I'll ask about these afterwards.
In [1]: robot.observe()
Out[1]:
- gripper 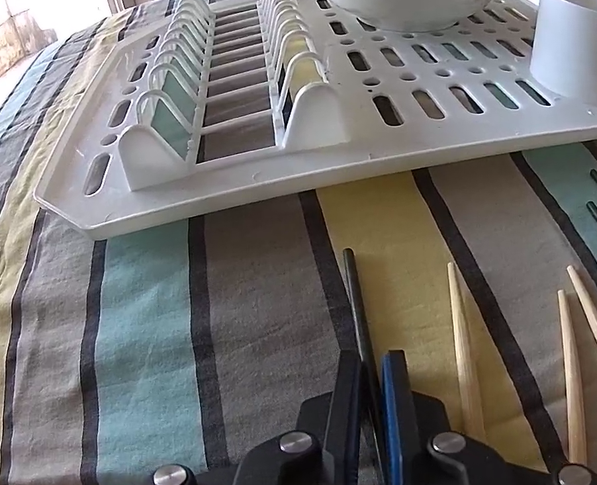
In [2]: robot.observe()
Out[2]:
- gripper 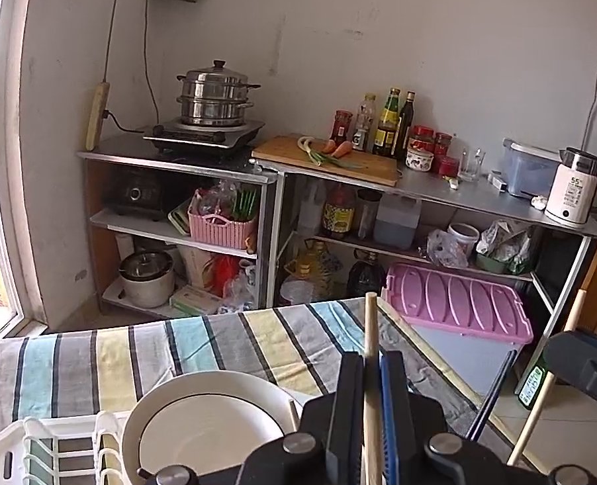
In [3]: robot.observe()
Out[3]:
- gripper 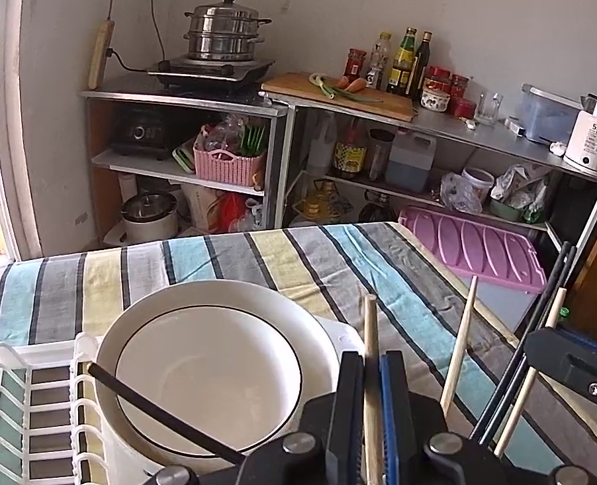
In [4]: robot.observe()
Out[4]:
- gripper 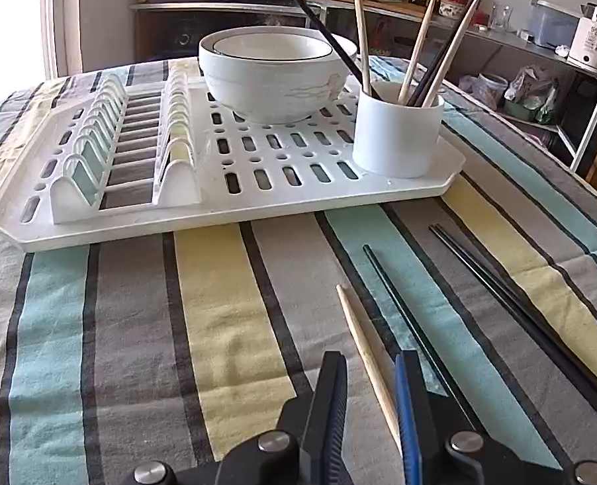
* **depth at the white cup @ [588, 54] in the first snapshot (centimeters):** 16.3
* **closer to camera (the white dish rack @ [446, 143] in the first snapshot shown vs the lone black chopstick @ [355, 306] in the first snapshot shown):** lone black chopstick
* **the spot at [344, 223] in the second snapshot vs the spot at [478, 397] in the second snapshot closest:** spot at [478, 397] in the second snapshot
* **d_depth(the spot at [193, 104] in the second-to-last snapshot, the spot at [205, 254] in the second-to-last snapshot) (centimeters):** 68.0
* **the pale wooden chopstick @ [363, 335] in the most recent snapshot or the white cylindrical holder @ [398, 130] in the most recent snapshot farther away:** white cylindrical holder
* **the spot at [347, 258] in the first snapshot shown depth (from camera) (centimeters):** 15.5
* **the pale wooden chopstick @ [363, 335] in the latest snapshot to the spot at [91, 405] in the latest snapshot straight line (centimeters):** 14.3
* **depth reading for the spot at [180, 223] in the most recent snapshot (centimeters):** 24.9
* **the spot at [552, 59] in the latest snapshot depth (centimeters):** 102.6
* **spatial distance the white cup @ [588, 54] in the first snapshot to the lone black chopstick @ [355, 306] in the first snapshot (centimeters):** 18.7
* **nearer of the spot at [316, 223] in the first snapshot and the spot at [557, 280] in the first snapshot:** spot at [557, 280] in the first snapshot
